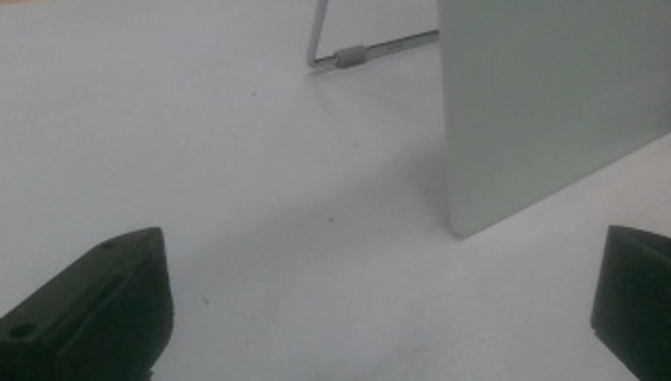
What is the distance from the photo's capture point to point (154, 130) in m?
0.238

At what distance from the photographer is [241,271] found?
0.172 m

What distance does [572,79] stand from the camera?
19.7cm

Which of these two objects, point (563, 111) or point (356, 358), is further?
point (563, 111)

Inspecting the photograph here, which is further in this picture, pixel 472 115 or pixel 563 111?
pixel 563 111

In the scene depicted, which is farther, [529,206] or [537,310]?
[529,206]

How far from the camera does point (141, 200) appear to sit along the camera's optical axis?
0.656 feet

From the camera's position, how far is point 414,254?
183mm

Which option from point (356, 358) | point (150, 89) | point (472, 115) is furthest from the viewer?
point (150, 89)

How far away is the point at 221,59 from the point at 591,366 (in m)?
0.254

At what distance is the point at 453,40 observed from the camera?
0.156 meters

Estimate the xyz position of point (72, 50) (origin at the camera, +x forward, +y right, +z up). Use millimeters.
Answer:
(294, -163, 86)

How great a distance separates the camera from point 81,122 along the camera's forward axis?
0.240m

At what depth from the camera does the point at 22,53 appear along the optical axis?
289 millimetres

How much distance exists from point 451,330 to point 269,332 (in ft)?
0.203

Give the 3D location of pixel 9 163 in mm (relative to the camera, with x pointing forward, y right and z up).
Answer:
(213, -148, 12)

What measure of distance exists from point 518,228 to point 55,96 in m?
0.246

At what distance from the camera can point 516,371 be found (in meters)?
0.148

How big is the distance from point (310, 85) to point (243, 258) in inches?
5.33

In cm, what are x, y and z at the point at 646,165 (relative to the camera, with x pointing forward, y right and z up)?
(23.5, 15.5, 1.2)

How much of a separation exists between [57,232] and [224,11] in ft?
0.731

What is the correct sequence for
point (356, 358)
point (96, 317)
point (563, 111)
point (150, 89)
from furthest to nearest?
point (150, 89) → point (563, 111) → point (356, 358) → point (96, 317)

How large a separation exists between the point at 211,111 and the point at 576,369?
20.5 cm
